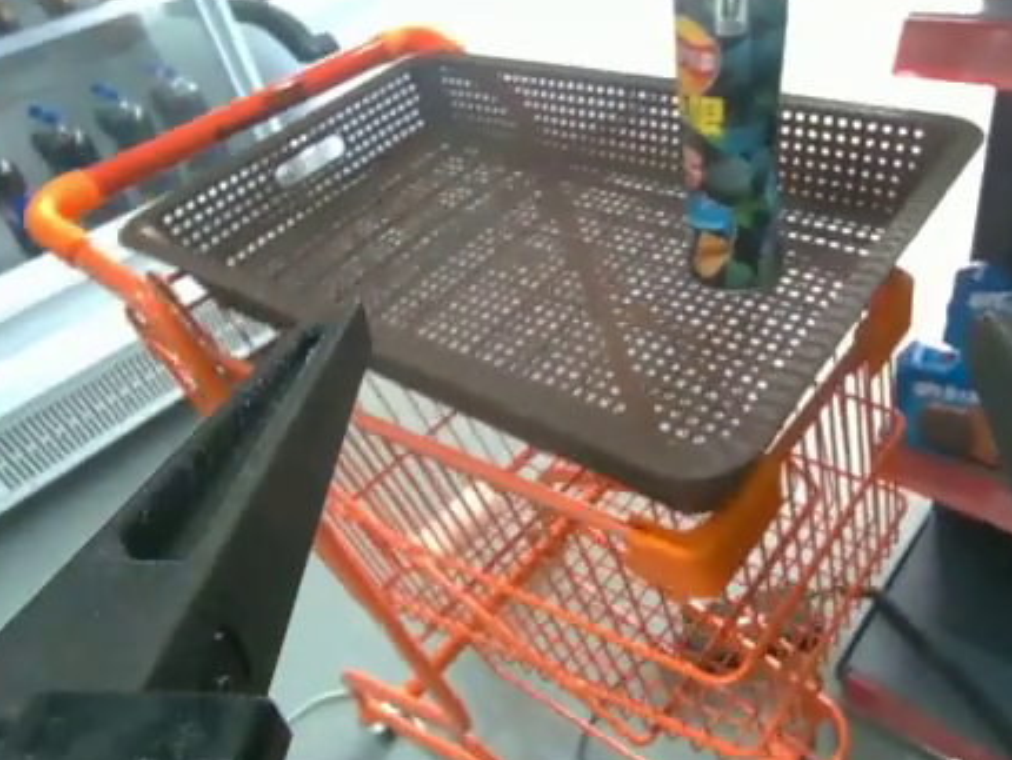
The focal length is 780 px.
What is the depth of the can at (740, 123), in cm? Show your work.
Actual size ≈ 5.4 cm
Edge pixels: (683, 123), (777, 123)
Size in pixels = 777 - 683 = 94 px
Distance from the camera = focal length × actual size / size in pixels = 780 × 5.4 / 94 = 44.8 cm
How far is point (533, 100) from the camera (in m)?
0.665
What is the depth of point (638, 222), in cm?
58.0
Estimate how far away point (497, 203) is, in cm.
63.0
